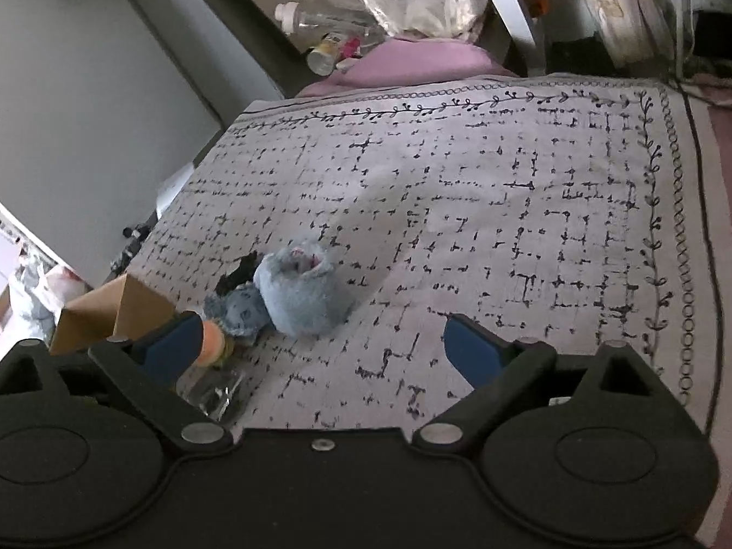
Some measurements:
How wide is the grey-blue cloth at column 298, row 283, so I know how far to open the claw in centimeters? Just the number. -> 6.8
Distance of the grey-blue cloth at column 298, row 283 relative to the box at column 122, row 307 in centimeters? Just the number. -> 20.5
The box at column 122, row 307 and the grey-blue cloth at column 298, row 283: which is further from the camera? -> box
